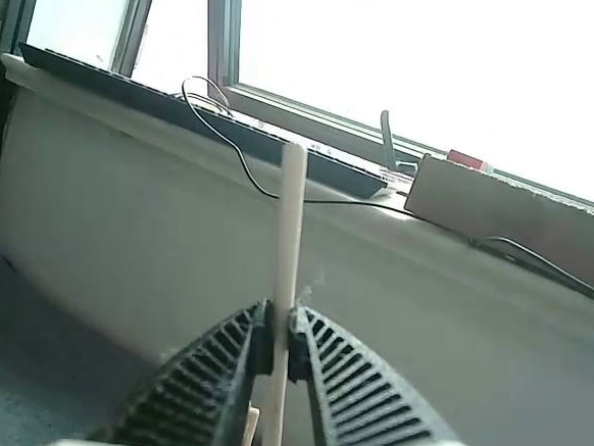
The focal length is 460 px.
Q1. Find how much deeper the spot at <53, 392> is than the spot at <496, 216> in this image. Give it in meters.
A1. Roughly 0.105 metres farther from the camera.

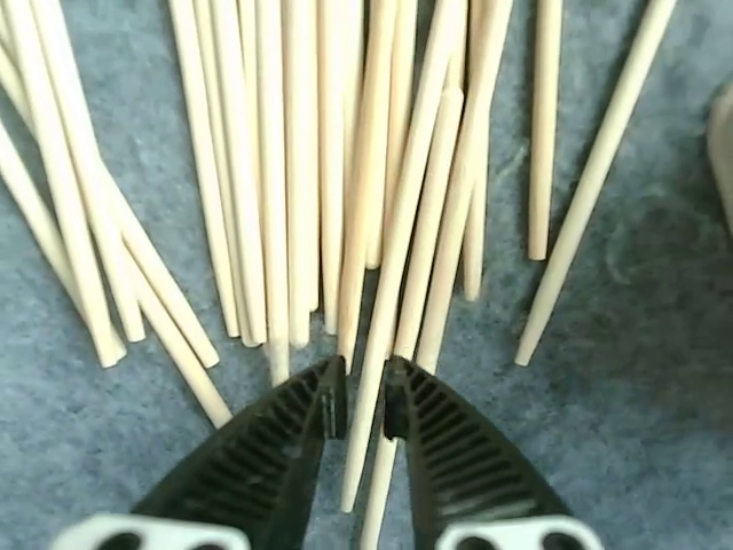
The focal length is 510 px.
Q2. Find how much deeper the spot at <101, 154> is than the spot at <263, 464> in this image. Give it in meters.
A2. Roughly 0.044 metres farther from the camera.

